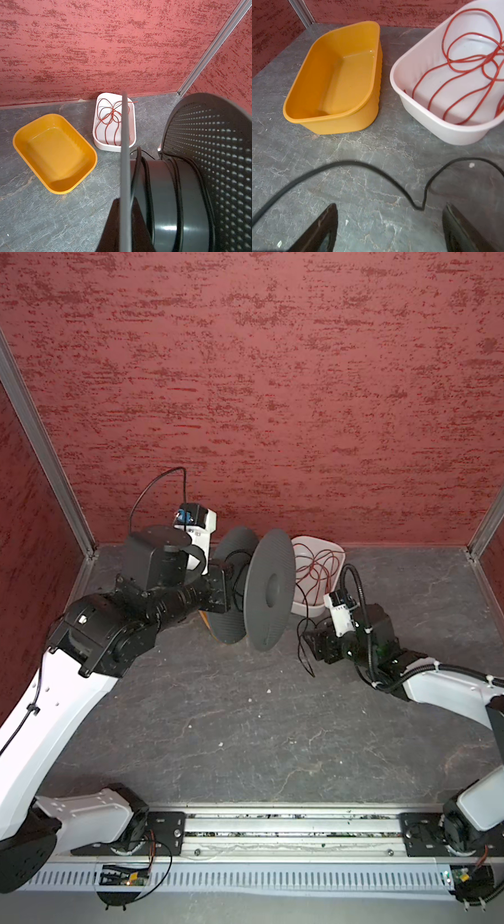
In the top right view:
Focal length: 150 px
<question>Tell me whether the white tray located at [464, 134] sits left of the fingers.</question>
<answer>no</answer>
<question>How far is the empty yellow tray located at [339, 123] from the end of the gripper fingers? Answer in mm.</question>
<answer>about 166 mm</answer>
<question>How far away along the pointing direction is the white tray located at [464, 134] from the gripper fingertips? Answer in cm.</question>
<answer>about 8 cm</answer>
